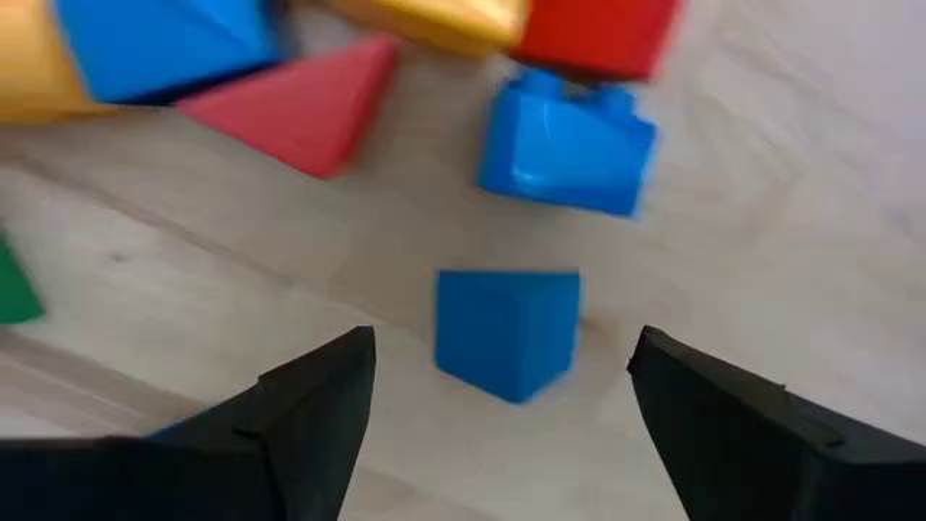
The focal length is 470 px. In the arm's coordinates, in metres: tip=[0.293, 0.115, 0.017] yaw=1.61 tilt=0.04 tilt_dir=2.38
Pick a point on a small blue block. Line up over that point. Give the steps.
Small blue block: at (505, 332)
Spot straight below the gripper: (501, 311)
Gap right in the image ~ 0.002 m
Gap up in the image ~ -0.006 m
Image right, in the arm's axes = (cos(yaw), sin(yaw)) = (cos(1.61), sin(1.61)) = (-0.039, 0.999)
Image up, in the arm's axes = (-sin(yaw), cos(yaw)) = (-0.999, -0.039)
Move = gap right * image right + gap up * image up = 0.002 * (-0.039, 0.999) + (-0.006) * (-0.999, -0.039) = (0.006, 0.002) m
Target = tip + move = (0.293, 0.115) + (0.006, 0.002) = (0.299, 0.117) m
Length of the move = sqrt(0.006**2 + 0.002**2) = 0.006 m
Lined up before the move (within 0.02 m)? 0.006 < 0.02, so yes
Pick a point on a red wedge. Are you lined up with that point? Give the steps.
Red wedge: at (297, 106)
Spot straight below the gripper: (501, 311)
Gap right in the image ~ -0.043 m
Gap up in the image ~ 0.053 m
Image right, in the arm's axes = (cos(yaw), sin(yaw)) = (cos(1.61), sin(1.61)) = (-0.039, 0.999)
Image up, in the arm's axes = (-sin(yaw), cos(yaw)) = (-0.999, -0.039)
Move = gap right * image right + gap up * image up = -0.043 * (-0.039, 0.999) + 0.053 * (-0.999, -0.039) = (-0.051, -0.045) m
Target = tip + move = (0.293, 0.115) + (-0.051, -0.045) = (0.242, 0.070) m
Length of the move = sqrt((-0.051)**2 + (-0.045)**2) = 0.068 m
Lined up (within 0.02 m)? 0.068 >= 0.02, so no
